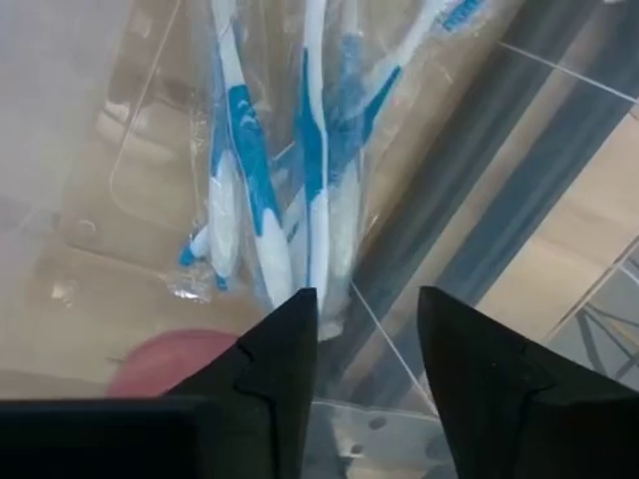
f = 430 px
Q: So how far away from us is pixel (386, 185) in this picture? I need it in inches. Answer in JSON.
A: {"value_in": 8.6}
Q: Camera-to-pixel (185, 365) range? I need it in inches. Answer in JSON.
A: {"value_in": 9.9}
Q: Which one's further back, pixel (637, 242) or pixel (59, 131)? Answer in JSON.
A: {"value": "pixel (637, 242)"}
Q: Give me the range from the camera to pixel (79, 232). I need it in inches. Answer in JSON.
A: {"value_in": 7.8}
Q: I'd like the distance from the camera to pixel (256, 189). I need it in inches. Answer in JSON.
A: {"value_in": 6.6}
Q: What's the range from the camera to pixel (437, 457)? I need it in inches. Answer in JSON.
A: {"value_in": 12.9}
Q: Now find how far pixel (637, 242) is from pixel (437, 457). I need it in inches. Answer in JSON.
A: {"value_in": 8.4}
